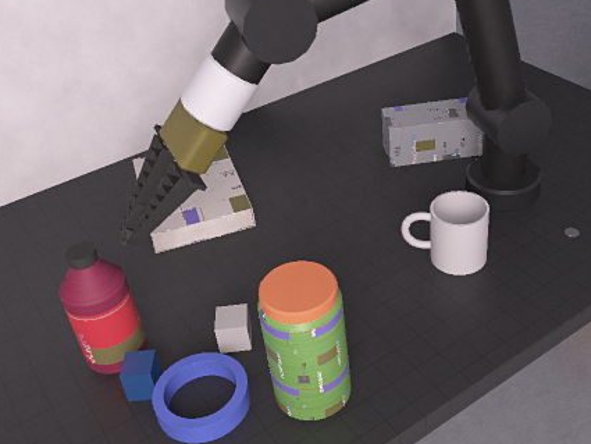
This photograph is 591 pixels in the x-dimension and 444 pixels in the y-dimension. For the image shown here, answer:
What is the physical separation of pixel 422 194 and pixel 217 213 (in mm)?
291

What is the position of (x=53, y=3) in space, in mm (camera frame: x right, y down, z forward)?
(-337, -306, 1040)

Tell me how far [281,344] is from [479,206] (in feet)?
1.142

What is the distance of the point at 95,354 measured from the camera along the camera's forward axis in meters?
0.821

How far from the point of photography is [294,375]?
70.6 centimetres

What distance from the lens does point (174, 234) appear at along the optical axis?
0.995m

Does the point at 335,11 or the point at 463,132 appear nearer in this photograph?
the point at 335,11

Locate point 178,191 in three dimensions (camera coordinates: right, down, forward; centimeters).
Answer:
(-12.9, -3.4, 81.9)

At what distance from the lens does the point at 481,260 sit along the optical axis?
0.895m

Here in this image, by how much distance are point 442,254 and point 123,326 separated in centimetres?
38.3

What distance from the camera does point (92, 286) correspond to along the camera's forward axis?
2.545 feet

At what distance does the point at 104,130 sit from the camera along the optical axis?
117.4cm

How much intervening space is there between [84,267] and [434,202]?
41.4 cm

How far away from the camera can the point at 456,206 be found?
916mm

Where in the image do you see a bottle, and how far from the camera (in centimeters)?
(100,309), 78.2 centimeters

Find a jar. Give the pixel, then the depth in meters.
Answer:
(305, 340), 0.675 meters

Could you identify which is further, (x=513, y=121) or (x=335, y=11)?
(x=513, y=121)

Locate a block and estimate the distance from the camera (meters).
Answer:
(139, 375), 0.778 meters

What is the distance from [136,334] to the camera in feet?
2.737
